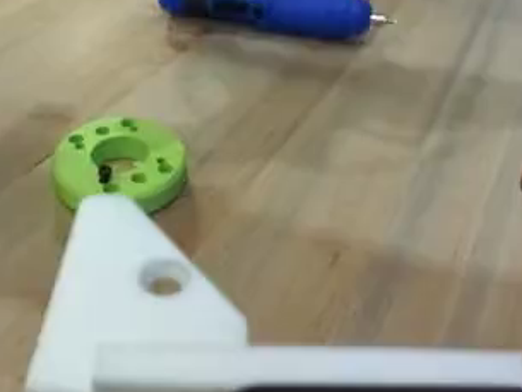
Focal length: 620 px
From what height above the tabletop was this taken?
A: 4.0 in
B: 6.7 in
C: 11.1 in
C
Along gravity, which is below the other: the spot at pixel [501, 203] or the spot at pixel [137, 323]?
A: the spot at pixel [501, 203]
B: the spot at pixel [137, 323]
A
